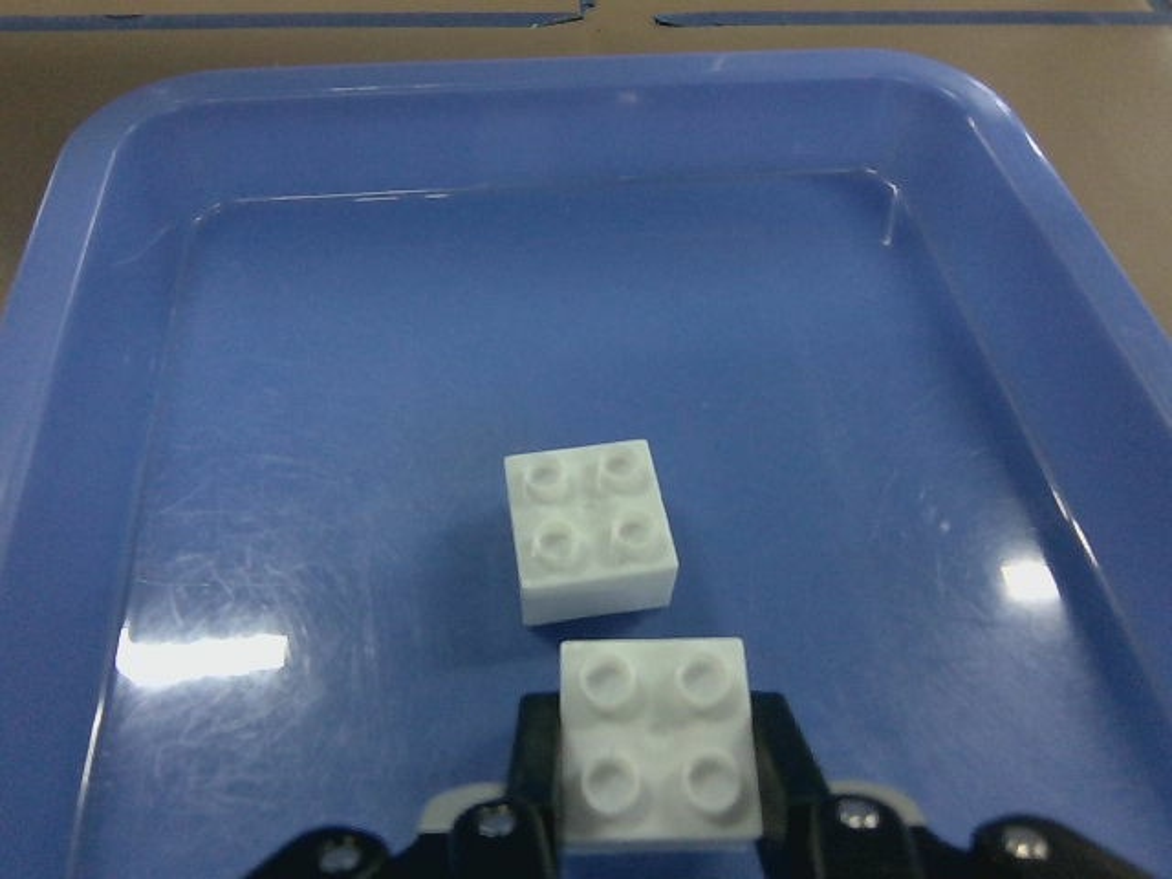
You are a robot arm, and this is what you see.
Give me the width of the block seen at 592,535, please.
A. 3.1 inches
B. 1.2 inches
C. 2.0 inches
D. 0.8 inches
B
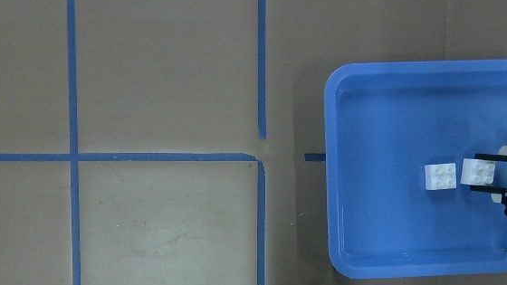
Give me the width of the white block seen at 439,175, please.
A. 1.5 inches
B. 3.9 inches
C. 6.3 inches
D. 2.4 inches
A
